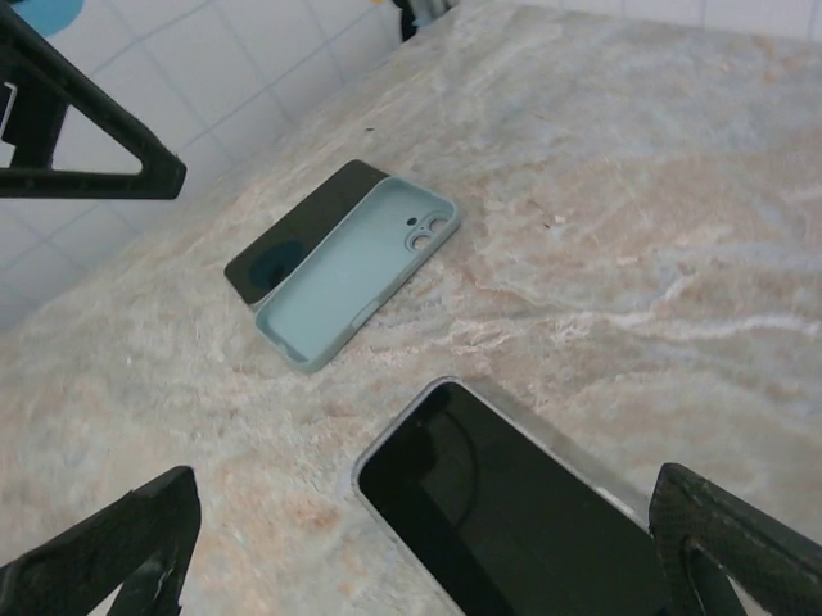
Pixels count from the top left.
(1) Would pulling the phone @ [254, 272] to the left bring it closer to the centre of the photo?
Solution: no
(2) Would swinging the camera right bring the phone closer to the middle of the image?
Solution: no
